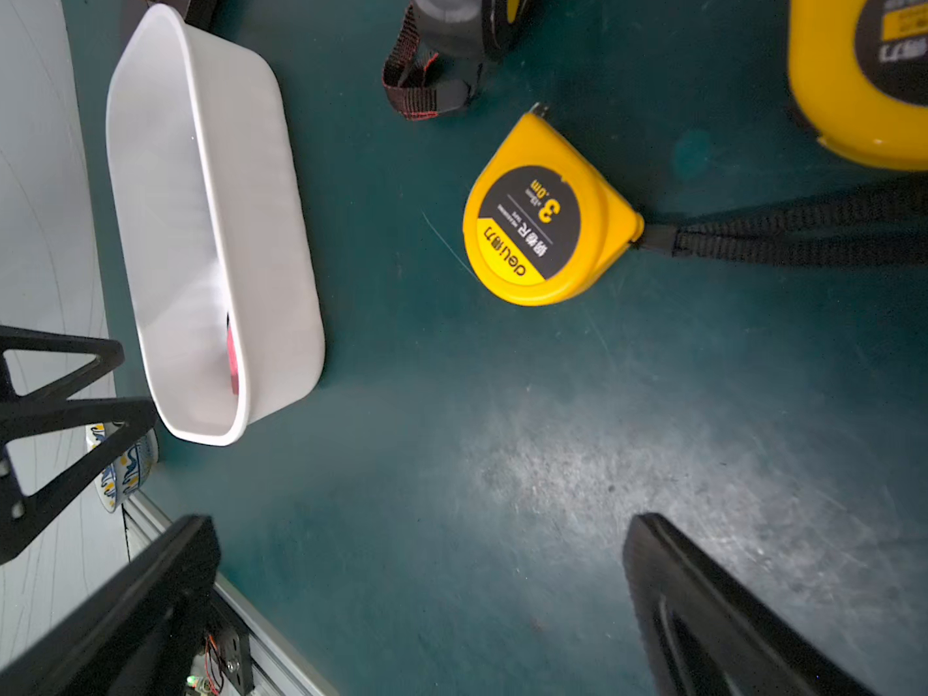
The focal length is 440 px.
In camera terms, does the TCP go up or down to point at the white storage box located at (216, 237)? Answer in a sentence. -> Camera frame says up.
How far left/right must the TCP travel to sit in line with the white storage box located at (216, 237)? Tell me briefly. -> 0.10 m left, approximately.
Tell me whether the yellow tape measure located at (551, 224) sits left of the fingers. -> no
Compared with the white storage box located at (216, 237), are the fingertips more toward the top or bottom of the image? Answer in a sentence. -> The fingertips are closer to the bottom edge than the white storage box located at (216, 237).
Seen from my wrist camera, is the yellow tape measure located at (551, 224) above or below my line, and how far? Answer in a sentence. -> Moving 0.04 m up aligns it.
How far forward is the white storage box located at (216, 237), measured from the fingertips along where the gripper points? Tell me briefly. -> About 0.15 m, forward only.
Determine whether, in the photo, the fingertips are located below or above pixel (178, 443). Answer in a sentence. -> The fingertips appear below pixel (178, 443) in the photo.
